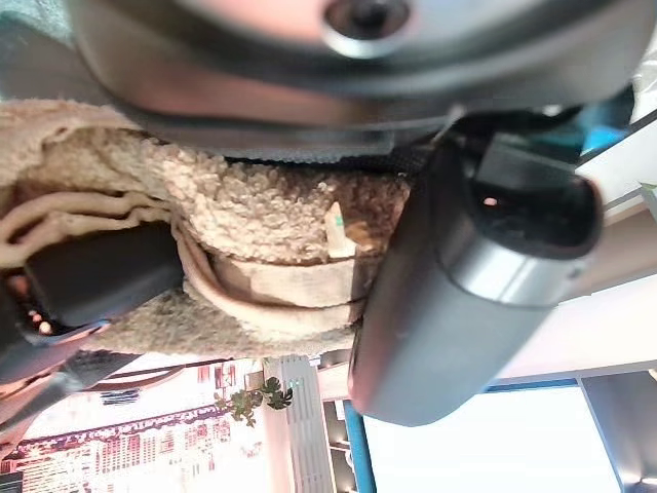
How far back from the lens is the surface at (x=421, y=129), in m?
0.061 metres
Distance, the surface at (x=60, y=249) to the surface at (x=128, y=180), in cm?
2.8 centimetres
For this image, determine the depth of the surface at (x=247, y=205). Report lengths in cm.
7.0 centimetres
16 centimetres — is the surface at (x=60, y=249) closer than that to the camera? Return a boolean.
true
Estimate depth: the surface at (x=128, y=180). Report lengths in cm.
7.5 centimetres
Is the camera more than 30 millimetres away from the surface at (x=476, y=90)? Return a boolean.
true
